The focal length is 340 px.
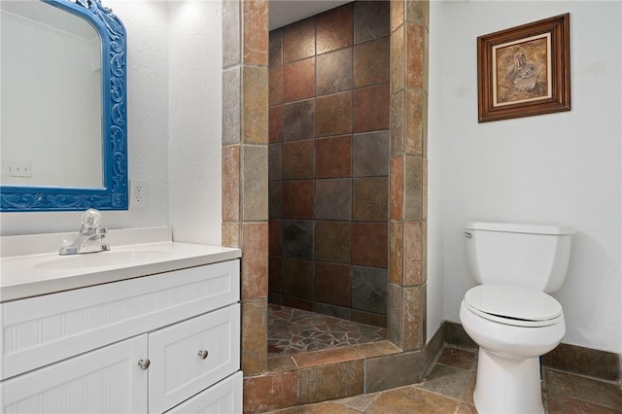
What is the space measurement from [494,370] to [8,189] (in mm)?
2087

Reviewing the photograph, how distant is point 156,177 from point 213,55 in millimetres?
656

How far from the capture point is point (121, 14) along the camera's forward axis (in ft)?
5.20

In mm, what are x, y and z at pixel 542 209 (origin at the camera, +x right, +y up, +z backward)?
(1306, -14, -1935)

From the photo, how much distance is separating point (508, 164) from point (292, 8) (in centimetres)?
188

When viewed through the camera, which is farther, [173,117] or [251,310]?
[173,117]

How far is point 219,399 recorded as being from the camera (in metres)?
1.34

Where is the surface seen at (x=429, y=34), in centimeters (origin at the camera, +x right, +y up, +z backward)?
(65, 95, -189)

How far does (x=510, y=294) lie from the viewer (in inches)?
61.9

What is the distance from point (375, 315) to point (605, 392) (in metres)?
1.25

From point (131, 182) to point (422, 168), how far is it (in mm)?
1446

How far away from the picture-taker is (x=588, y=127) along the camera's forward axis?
1.81m

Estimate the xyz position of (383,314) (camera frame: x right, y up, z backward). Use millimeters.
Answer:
(505, -750, -2396)

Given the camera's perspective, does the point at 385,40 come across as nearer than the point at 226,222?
No

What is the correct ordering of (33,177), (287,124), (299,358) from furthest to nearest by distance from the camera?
(287,124), (299,358), (33,177)

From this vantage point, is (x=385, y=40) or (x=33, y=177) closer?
(x=33, y=177)

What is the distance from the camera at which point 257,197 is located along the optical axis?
1.48 m

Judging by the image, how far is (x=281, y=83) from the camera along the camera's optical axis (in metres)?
2.86

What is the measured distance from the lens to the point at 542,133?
194 cm

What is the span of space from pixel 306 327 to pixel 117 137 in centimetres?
162

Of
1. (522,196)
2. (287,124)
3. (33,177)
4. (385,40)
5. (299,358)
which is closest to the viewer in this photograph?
(33,177)

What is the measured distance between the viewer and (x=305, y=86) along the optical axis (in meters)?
2.73

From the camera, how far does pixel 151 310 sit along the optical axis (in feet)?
3.61
